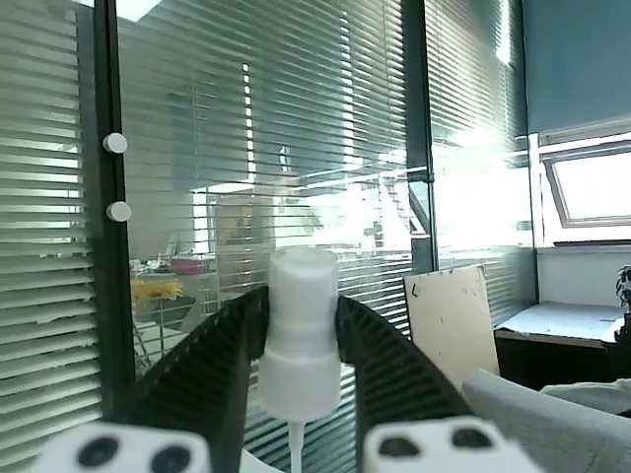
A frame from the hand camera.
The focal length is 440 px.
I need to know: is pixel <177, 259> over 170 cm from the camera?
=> no
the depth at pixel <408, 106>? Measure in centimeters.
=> approx. 124.1 cm
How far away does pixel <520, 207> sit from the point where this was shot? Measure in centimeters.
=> approx. 171.4 cm
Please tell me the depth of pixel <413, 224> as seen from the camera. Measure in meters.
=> approx. 1.217 m
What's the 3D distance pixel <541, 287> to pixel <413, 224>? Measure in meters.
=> approx. 0.946 m
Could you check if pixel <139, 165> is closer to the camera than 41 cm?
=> no
